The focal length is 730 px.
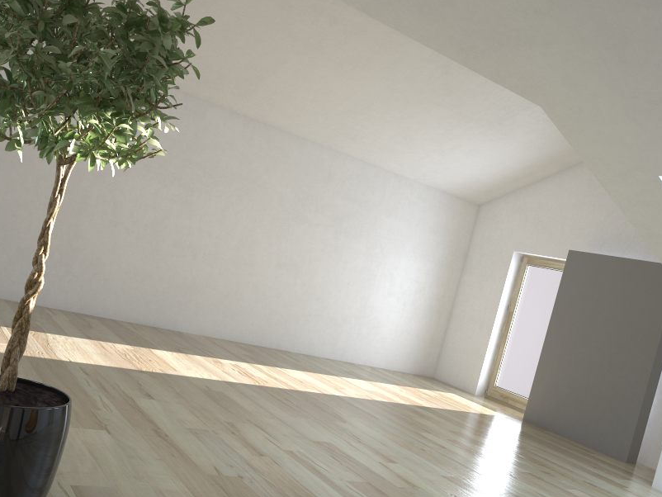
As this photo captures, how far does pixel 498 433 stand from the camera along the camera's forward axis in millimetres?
7527

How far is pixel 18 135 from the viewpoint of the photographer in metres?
2.52

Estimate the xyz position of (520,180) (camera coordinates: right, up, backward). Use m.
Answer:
(2.70, 0.97, -10.37)

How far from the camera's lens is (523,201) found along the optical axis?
10491 mm

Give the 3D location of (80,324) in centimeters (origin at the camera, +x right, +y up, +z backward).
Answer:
(-257, -80, -772)

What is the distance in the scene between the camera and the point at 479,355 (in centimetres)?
1048

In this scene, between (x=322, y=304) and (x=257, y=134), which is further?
(x=322, y=304)

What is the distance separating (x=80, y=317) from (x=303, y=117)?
351 cm

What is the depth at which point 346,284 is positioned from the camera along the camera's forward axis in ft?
33.6

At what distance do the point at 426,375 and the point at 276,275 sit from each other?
10.0 ft

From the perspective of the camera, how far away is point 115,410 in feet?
15.4

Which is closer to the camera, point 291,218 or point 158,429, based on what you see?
point 158,429

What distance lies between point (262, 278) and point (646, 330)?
4.75m

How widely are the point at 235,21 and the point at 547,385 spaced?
18.2 ft

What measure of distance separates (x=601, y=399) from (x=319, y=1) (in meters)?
5.29

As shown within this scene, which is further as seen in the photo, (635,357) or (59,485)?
(635,357)

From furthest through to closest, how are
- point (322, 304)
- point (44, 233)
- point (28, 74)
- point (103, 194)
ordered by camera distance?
point (322, 304) → point (103, 194) → point (44, 233) → point (28, 74)

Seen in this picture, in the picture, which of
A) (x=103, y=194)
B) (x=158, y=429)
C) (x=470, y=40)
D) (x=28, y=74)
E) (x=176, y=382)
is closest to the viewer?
(x=28, y=74)

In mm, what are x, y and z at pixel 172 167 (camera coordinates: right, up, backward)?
(-1858, 944, -8876)

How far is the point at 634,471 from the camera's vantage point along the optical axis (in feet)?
23.8

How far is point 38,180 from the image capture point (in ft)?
26.9

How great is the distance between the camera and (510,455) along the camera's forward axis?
6.47 meters

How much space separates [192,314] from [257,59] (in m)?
3.18
